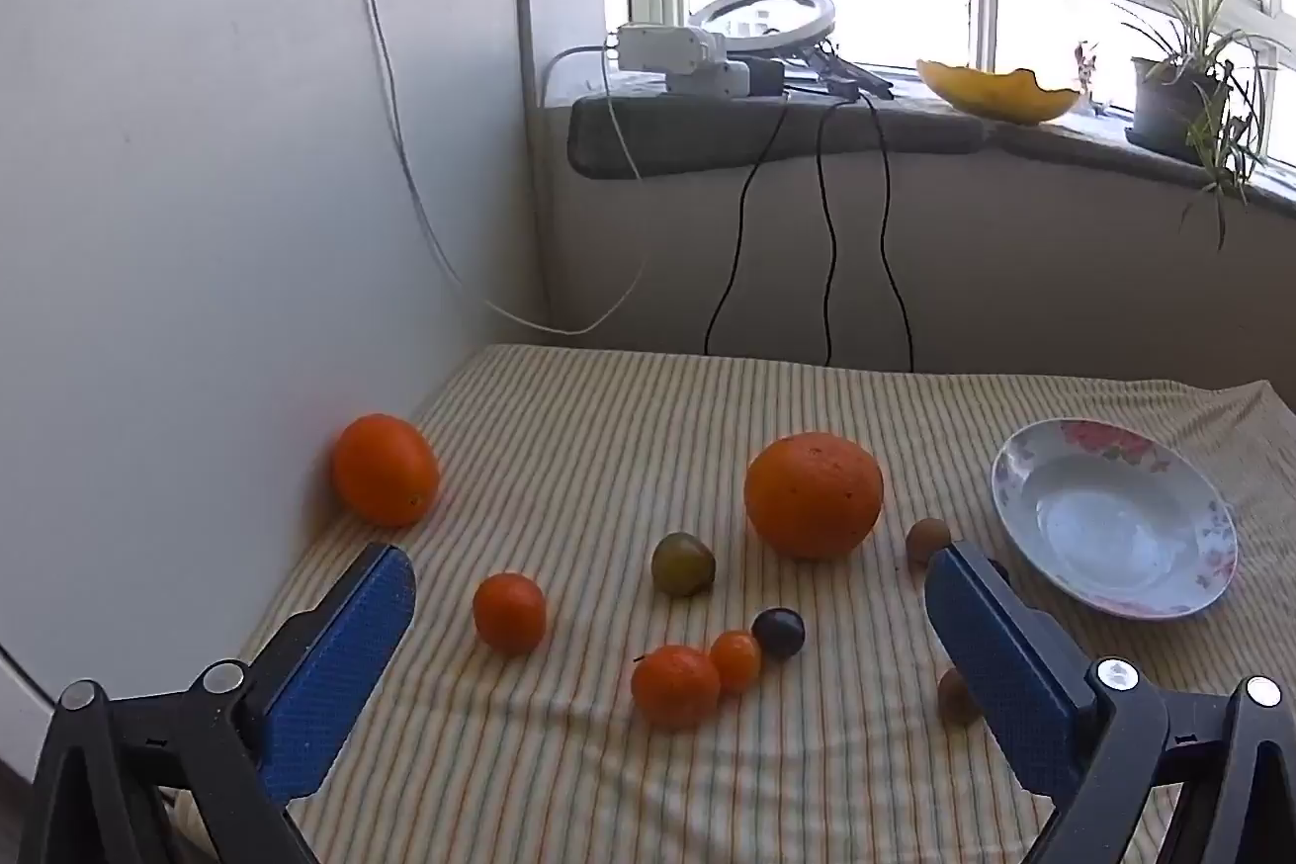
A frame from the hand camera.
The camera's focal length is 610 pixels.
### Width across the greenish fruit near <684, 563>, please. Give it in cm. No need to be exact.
I'd say 3 centimetres.

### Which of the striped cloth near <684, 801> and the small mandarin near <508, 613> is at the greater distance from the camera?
That's the small mandarin.

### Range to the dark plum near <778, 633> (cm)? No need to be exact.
25 centimetres.

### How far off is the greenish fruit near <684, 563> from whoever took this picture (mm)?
Somewhere near 285 millimetres.

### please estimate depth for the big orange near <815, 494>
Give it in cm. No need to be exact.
That's 28 centimetres.

